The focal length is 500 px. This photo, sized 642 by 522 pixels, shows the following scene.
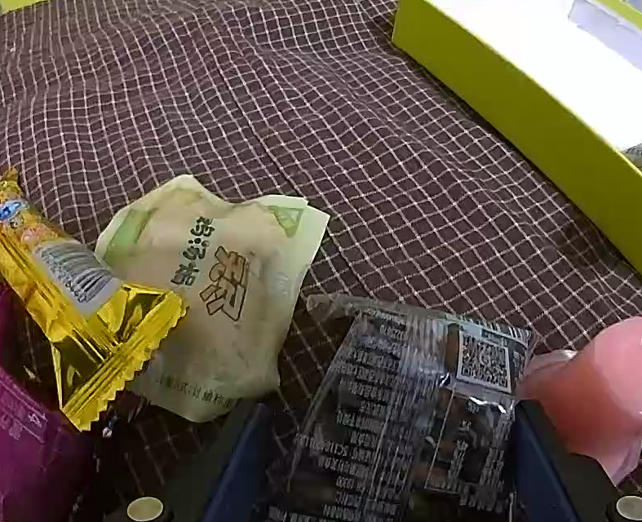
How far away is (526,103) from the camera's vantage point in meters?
0.171

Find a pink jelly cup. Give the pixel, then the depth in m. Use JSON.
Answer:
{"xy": [617, 388], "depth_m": 0.091}

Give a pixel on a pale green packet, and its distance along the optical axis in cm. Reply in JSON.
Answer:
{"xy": [217, 290], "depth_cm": 12.8}

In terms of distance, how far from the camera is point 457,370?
0.105 metres

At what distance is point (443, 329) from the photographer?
11.2cm

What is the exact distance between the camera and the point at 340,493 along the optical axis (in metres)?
0.100

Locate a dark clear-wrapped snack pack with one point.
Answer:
[405,445]

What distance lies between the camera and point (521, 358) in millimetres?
112

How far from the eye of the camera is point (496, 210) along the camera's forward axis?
6.56 inches

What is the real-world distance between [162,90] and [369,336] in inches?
6.44

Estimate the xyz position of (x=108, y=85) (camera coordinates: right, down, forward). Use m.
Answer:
(-0.103, -0.084, 0.215)

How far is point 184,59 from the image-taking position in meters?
0.224

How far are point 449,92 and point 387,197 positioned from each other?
0.076 meters

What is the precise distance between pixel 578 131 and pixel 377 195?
2.96 inches

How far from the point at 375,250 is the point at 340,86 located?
0.286 ft

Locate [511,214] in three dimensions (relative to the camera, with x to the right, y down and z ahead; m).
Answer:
(0.067, -0.017, 0.167)

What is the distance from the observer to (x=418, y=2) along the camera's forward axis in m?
0.201

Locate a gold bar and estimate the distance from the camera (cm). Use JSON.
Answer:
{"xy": [70, 298], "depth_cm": 10.1}

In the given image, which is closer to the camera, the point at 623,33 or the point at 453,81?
the point at 453,81

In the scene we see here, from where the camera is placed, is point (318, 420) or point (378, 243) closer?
point (318, 420)

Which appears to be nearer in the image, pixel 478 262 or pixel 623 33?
pixel 478 262
